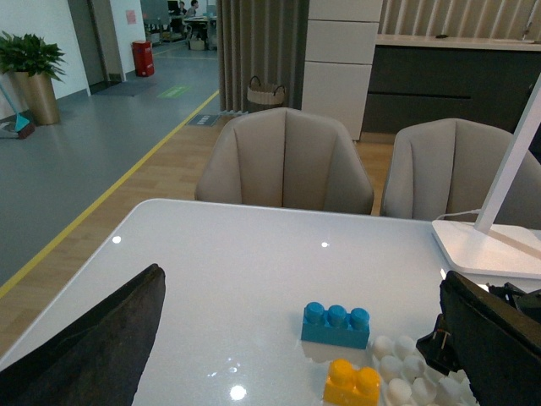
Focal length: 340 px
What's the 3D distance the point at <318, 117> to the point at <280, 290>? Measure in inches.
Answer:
19.9
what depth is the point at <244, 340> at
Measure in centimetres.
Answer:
50.8
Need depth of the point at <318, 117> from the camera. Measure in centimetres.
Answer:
90.5
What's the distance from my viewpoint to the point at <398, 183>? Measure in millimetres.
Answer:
870
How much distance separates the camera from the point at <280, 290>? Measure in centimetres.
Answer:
60.5
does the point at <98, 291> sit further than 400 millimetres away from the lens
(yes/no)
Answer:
Yes
